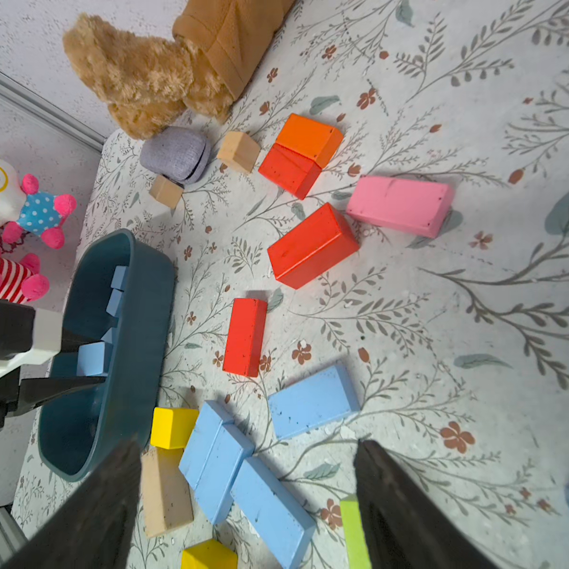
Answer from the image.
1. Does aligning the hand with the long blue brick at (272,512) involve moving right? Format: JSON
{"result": true}
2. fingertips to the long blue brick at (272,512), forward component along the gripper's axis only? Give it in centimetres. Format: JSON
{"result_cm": 6.2}
